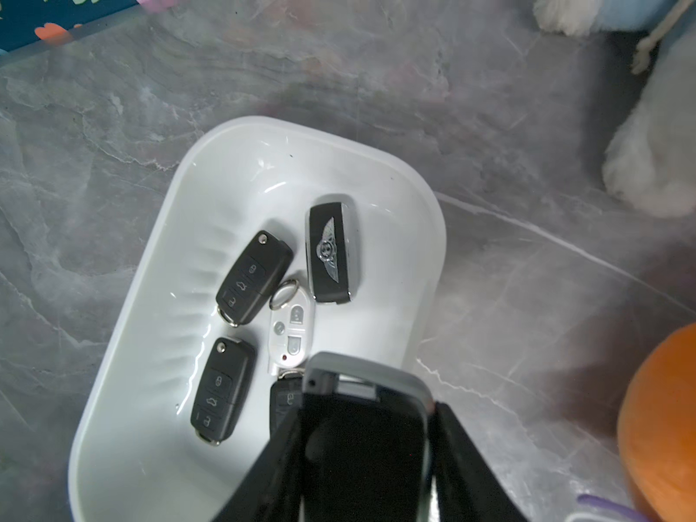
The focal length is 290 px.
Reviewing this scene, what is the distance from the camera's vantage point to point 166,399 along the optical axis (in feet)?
0.680

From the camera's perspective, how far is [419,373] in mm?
201

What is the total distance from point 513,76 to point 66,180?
39.4 cm

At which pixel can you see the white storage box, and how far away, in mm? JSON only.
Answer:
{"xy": [246, 135], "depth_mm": 175}

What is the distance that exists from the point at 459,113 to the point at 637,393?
18.6 centimetres

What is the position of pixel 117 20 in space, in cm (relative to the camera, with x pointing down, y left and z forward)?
(-21.8, 22.4, 28.8)

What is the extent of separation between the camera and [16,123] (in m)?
0.301

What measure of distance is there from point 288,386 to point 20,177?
330mm

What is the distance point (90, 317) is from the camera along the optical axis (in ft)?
0.854

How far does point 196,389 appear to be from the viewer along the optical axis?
8.64 inches

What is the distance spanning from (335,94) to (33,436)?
1.209 ft

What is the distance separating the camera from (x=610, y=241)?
0.605ft

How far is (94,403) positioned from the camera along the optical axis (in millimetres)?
168

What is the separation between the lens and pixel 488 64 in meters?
0.210

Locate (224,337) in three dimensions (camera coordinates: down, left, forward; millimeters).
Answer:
(53, 92, 224)

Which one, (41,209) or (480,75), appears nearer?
(480,75)

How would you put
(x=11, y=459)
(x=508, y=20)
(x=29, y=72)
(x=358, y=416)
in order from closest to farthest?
(x=358, y=416), (x=508, y=20), (x=11, y=459), (x=29, y=72)

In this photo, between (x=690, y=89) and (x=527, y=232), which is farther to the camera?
(x=527, y=232)
